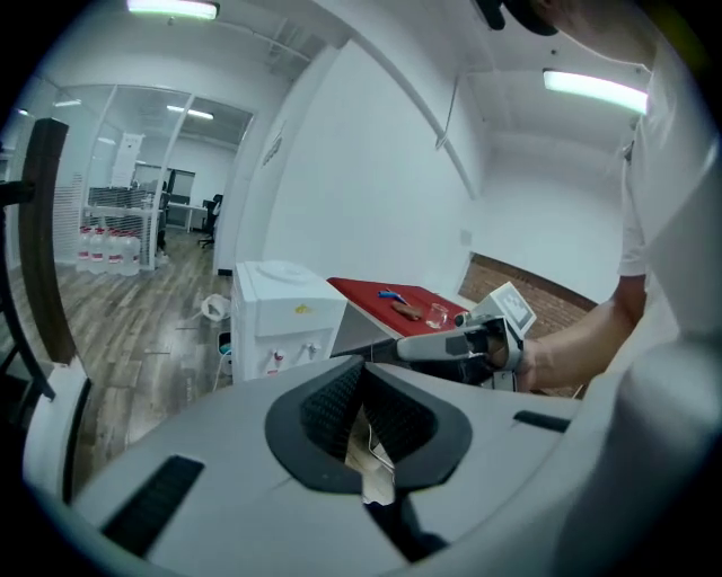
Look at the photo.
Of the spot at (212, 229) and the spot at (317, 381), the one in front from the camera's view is the spot at (317, 381).
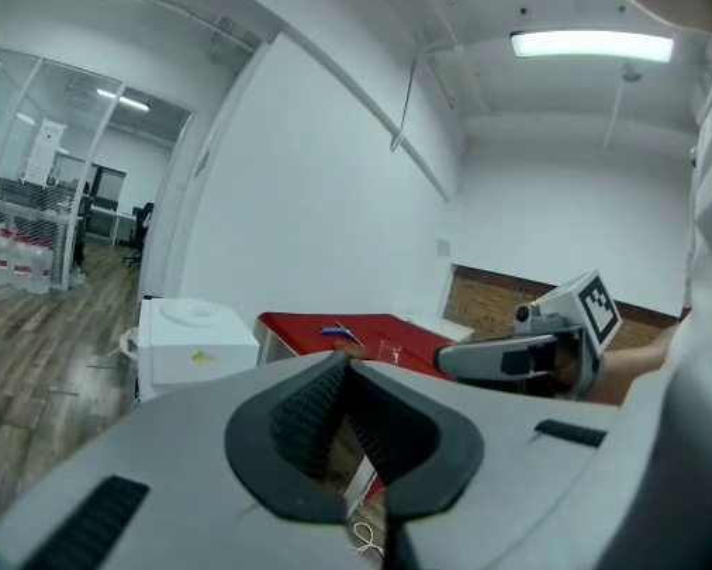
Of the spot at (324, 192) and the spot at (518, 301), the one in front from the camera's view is the spot at (324, 192).
